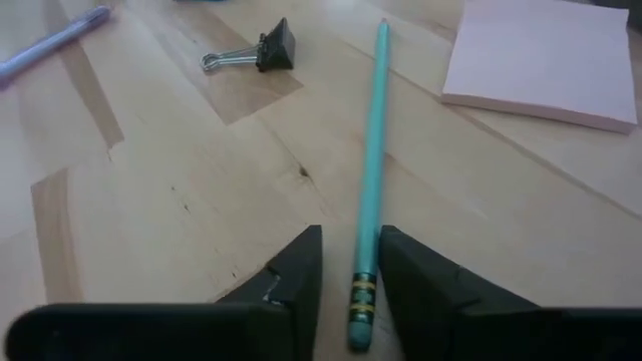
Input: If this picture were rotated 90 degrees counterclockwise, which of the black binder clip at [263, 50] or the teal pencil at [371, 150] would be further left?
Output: the black binder clip
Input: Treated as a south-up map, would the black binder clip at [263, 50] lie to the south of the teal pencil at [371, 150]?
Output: yes
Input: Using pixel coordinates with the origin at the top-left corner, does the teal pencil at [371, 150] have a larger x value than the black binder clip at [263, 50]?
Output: yes
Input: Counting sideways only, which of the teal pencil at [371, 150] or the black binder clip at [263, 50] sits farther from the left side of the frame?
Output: the teal pencil
